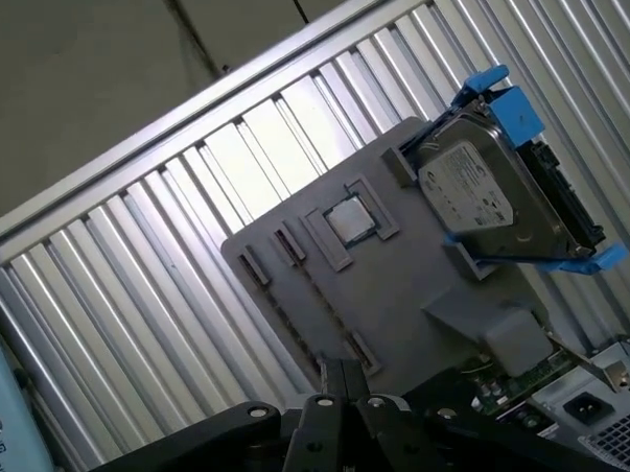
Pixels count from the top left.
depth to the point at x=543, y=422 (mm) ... 315
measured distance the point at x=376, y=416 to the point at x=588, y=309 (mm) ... 346
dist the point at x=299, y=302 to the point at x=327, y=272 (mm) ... 35
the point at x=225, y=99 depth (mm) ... 362
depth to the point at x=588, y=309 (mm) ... 364
